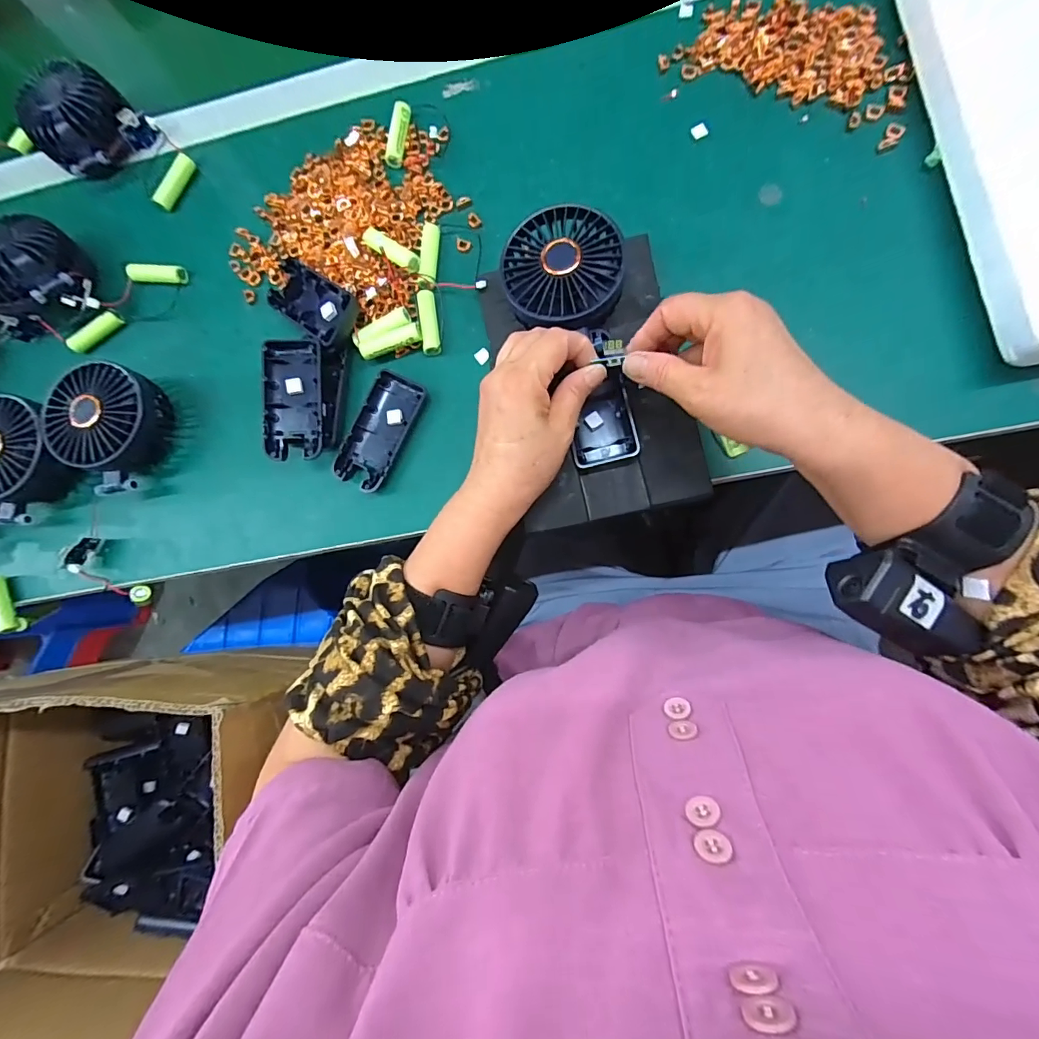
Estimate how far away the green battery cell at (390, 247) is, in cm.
37.5
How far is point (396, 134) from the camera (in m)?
0.39
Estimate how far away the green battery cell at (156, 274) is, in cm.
41.1
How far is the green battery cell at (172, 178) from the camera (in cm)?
42.3
